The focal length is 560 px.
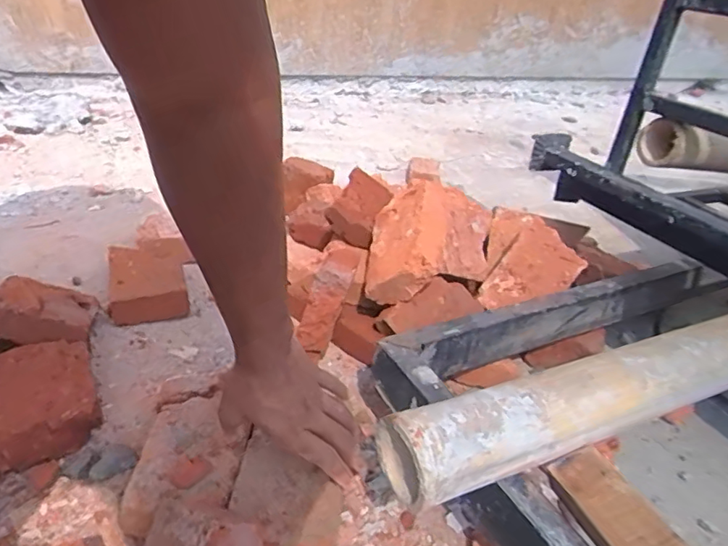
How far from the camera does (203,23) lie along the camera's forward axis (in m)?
0.263

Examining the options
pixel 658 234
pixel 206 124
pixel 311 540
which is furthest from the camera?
pixel 658 234

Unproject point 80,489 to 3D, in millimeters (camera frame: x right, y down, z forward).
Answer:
(-296, 226, 590)

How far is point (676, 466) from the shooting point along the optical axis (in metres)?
0.703

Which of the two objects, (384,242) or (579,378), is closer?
(579,378)

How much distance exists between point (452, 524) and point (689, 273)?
594 millimetres

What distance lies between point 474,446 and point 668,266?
617 millimetres

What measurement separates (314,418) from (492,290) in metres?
0.398

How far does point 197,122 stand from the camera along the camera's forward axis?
30.2cm

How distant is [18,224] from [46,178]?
0.211 meters

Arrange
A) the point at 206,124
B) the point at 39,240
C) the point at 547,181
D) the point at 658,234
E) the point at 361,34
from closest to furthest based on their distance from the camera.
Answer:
1. the point at 206,124
2. the point at 658,234
3. the point at 39,240
4. the point at 547,181
5. the point at 361,34

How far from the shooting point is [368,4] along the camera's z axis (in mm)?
1762

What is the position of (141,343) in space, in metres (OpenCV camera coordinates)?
(-0.314, 0.100, 0.797)

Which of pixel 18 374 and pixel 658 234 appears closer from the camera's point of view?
pixel 18 374

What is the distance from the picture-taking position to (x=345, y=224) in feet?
2.766

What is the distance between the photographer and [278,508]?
1.744 ft

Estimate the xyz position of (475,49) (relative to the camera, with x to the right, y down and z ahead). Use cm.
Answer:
(39.1, -78.2, 196.1)

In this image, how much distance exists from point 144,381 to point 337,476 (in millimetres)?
351

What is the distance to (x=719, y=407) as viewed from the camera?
31.12 inches

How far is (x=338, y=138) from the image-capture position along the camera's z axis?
5.154 feet

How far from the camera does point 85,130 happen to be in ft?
4.662

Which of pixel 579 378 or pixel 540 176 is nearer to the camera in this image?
pixel 579 378

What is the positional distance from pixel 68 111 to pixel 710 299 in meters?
1.504
